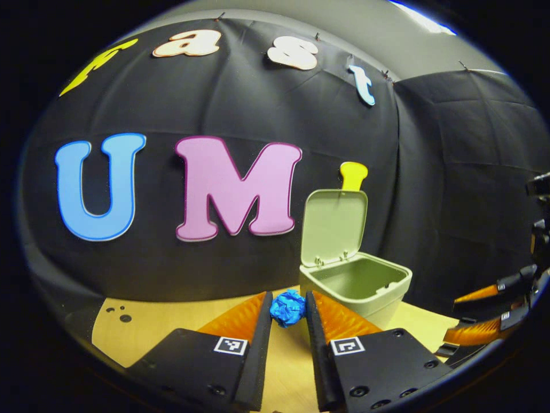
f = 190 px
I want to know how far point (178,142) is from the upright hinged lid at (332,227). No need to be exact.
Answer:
449 mm
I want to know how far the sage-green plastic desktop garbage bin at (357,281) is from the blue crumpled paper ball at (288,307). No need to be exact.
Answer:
446 mm
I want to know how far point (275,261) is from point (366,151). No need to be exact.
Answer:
608 mm
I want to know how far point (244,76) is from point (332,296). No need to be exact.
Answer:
650 mm
